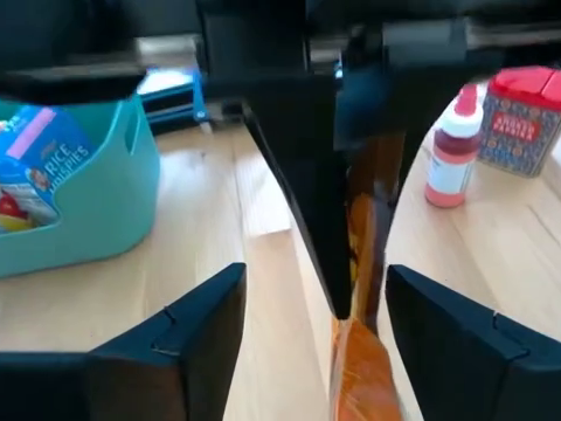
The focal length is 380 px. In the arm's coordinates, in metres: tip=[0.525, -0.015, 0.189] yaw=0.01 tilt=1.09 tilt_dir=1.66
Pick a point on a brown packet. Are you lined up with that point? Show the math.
Brown packet: at (364, 398)
Spot straight below the gripper: (316, 284)
Offset right in the picture ≈ 0.011 m
Offset up in the picture ≈ -0.026 m
Picture right, in the arm's axes = (cos(yaw), sin(yaw)) = (cos(0.01), sin(0.01)) = (1.000, 0.010)
Picture up, in the arm's axes = (-sin(yaw), cos(yaw)) = (-0.010, 1.000)
Move = offset right × picture right + offset up × picture up = 0.011 × (1.000, 0.010) + (-0.026) × (-0.010, 1.000) = (0.011, -0.026) m
New position = tip + move = (0.525, -0.015) + (0.011, -0.026) = (0.536, -0.041) m
Distance to move = √(0.011² + (-0.026)²) = 0.028 m
Lined up (within 0.02 m)? 0.028 ≥ 0.02, so no
